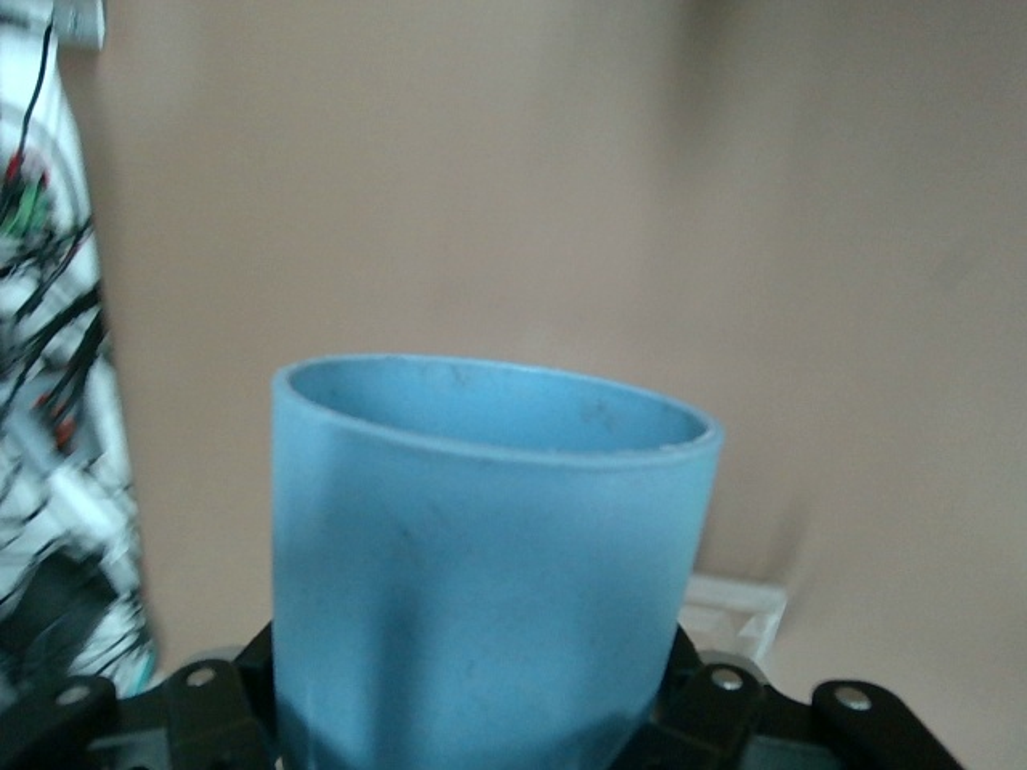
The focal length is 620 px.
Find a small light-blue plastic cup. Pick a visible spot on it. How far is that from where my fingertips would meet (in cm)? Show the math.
Where the fingertips would meet: pixel (479, 627), depth ≈ 16.4 cm
Small light-blue plastic cup: pixel (490, 520), depth ≈ 7.8 cm
Ahead = object depth − fingertip depth = 7.8 − 16.4 = -8.6 cm
Right of the fingertips ≈ 0.7 cm
Down from the fingertips ≈ -4.6 cm
Distance = √(ahead² + right² + down²) = √((-8.6)² + 0.7² + (-4.6)²) = 9.8 cm
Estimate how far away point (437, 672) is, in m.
0.084
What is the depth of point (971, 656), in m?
0.543
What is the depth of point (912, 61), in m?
0.395
